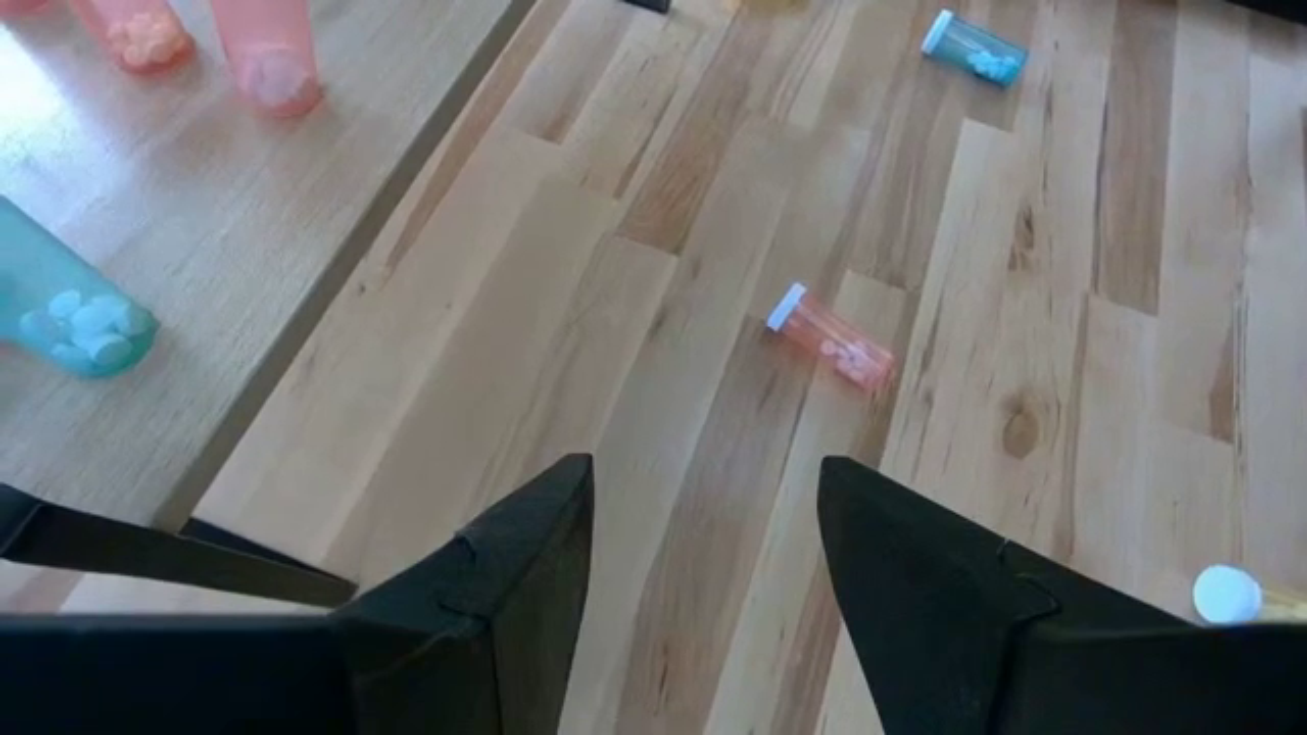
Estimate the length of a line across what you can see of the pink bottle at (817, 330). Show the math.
True size ≈ 6.7 cm
Edge pixels: (781, 303), (884, 382)
Size in the image = sqrt((884 - 781)^2 + (382 - 303)^2) = 130 px
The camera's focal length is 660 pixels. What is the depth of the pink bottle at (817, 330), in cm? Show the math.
Distance from the camera = focal length * true size / size in the image = 660 * 6.7 / 130 = 34.0 cm
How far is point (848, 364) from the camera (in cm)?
33.7
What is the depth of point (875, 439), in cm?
32.5
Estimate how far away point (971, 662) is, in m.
0.07
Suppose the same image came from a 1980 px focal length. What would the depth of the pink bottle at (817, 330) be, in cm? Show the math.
Distance from the camera = focal length * true size / size in the image = 1980 * 6.7 / 130 = 102.0 cm
